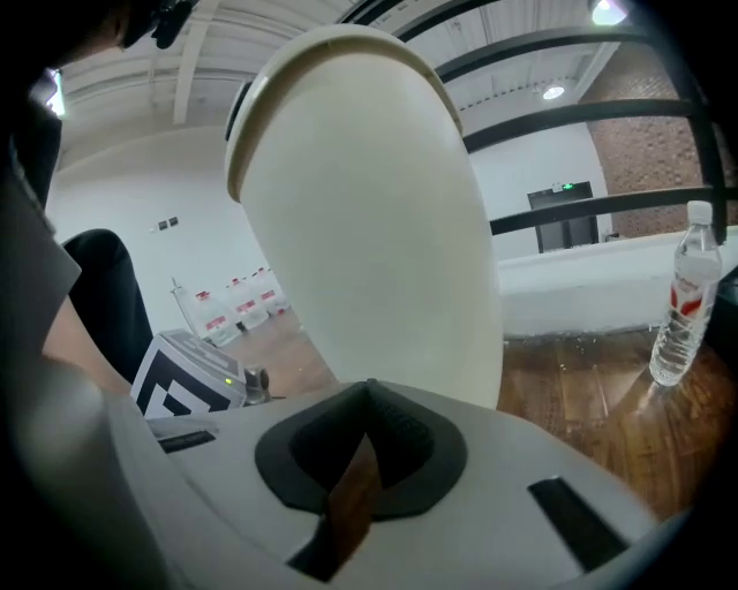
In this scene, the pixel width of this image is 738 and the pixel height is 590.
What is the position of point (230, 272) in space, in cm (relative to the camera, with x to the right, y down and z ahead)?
(-161.8, -24.4, 172.6)

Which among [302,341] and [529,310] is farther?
[302,341]

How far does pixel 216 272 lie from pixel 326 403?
233.4 centimetres

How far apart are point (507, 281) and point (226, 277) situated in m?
2.39

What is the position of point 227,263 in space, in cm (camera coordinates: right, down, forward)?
(-165.6, -35.5, 171.8)

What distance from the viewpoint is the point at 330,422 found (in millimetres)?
71

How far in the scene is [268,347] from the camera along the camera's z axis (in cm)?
95.1

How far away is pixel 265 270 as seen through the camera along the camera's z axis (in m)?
2.01

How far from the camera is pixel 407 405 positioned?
0.07 m

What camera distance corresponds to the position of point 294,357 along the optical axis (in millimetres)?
696

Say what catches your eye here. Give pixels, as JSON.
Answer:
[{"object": "bottle", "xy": [683, 310]}]

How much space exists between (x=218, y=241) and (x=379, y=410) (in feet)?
8.15

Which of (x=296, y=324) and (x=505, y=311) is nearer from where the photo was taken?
(x=505, y=311)

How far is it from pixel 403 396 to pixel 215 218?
2.63 m

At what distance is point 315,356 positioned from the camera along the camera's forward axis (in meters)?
0.65

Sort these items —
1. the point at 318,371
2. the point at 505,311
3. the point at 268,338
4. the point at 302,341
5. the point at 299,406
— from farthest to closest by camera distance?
the point at 268,338
the point at 302,341
the point at 318,371
the point at 505,311
the point at 299,406

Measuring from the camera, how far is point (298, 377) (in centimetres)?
54.3

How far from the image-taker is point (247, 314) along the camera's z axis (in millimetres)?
1783
